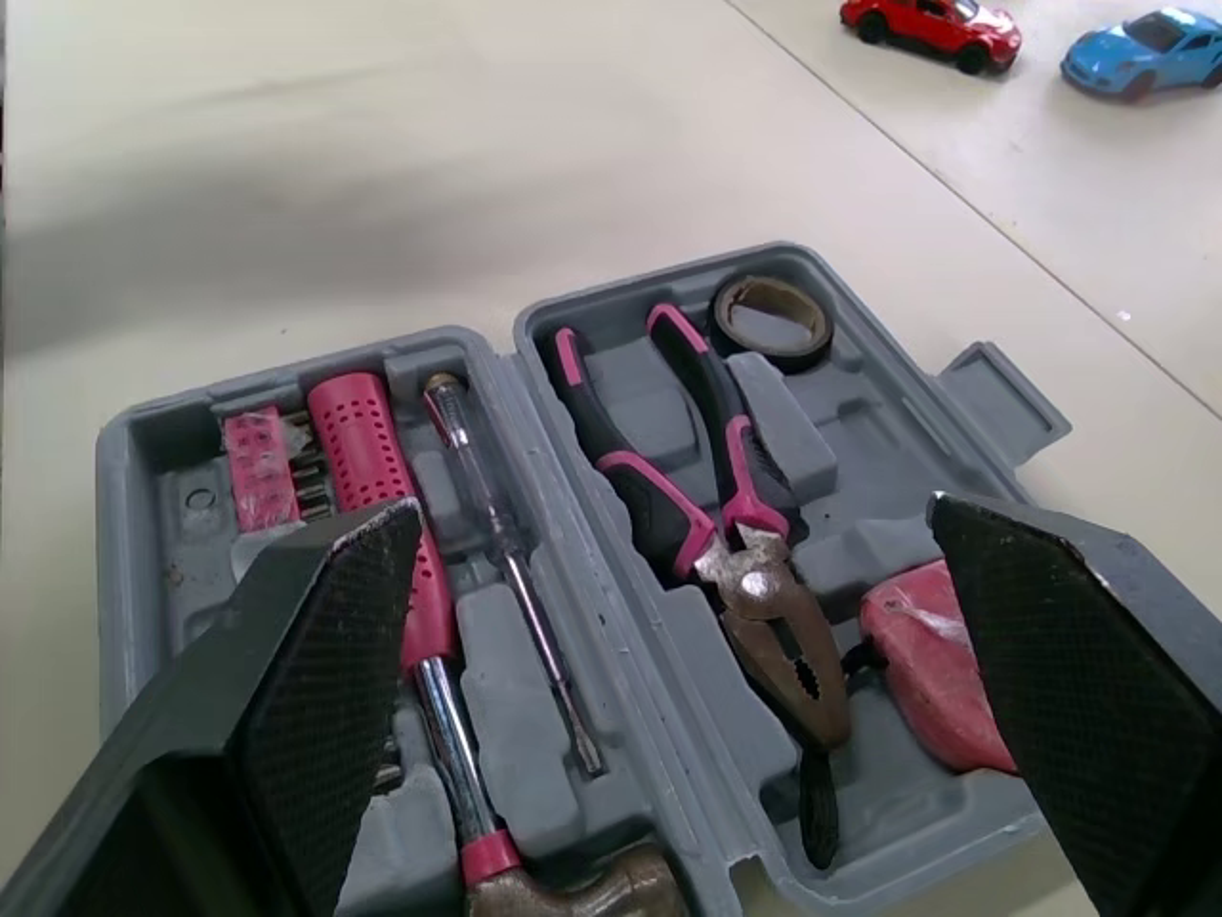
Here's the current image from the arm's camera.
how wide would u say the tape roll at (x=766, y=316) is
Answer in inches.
Something like 1.8 inches.
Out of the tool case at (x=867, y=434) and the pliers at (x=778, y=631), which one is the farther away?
the tool case
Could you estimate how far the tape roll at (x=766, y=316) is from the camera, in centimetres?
Close to 27.4 centimetres.
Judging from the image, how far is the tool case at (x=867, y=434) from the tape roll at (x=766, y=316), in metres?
I get 0.061 metres.
